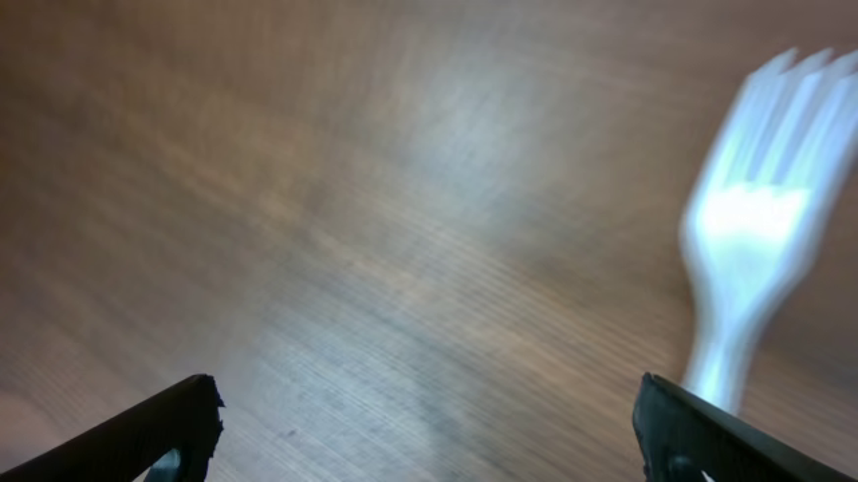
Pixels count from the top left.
**Question:** Does the white fork seen at <775, 169> lie on the left-hand or right-hand side of the gripper?
1. left
2. right
**Answer:** 2

**Question:** Quick one: depth of the white fork seen at <775, 169>?
1. 4.1 centimetres
2. 2.4 centimetres
3. 11.9 centimetres
4. 7.0 centimetres
**Answer:** 3

**Question:** Find how much the white fork seen at <775, 169> is above or below the end effector axis, per the wrist camera.
1. 3.8 centimetres up
2. 3.8 centimetres down
**Answer:** 1

